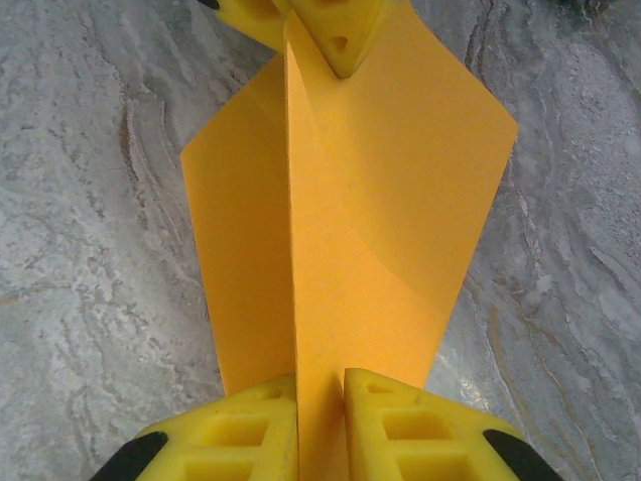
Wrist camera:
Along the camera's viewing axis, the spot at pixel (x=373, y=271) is 12.4 centimetres out.
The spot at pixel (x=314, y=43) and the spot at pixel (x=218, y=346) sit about 8.2 centimetres from each other.
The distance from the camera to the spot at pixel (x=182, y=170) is 11.8 centimetres.
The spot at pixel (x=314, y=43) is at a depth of 9.8 centimetres.
